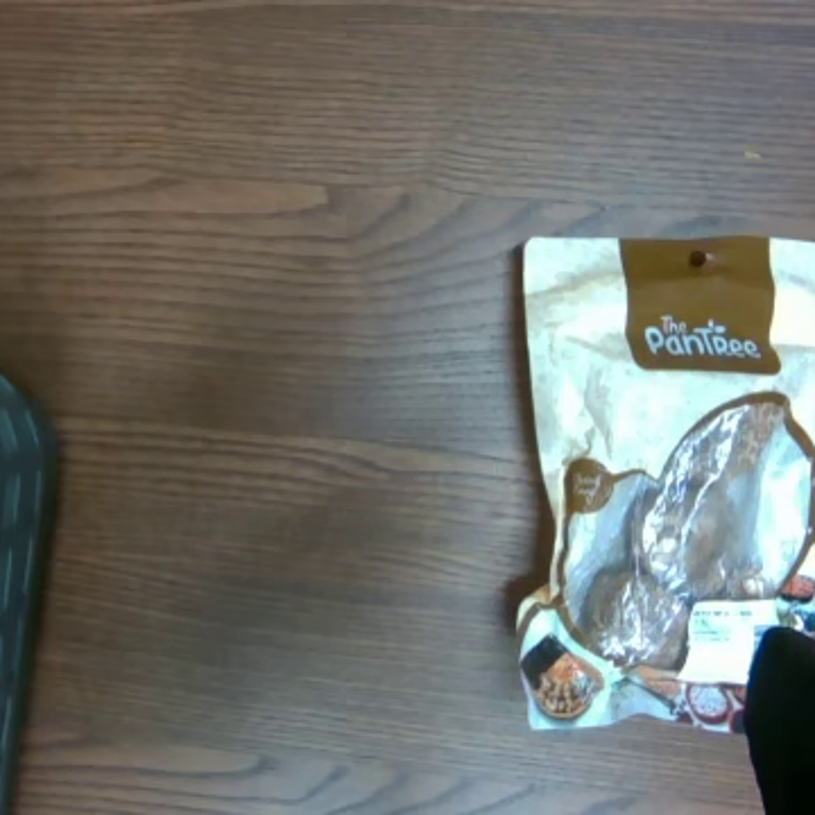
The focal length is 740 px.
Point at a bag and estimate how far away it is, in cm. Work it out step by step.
Pixel: (687, 329)
Opposite edges: (681, 720), (688, 240)
Span in the image = √((688 − 681)² + (720 − 240)²) = 480 px
Physical span ≈ 21.8 cm
Depth = focal length × physical span ÷ span in the image = 740 × 21.8 ÷ 480 = 33.6 cm
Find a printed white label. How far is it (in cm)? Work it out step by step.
Pixel: (732, 623)
Opposite edges: (728, 601), (728, 682)
Span in the image = 682 − 601 = 81 px
Physical span ≈ 3.6 cm
Depth = focal length × physical span ÷ span in the image = 740 × 3.6 ÷ 81 = 32.9 cm
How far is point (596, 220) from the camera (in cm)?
35.0
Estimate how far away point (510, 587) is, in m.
0.357
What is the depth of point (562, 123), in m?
0.350
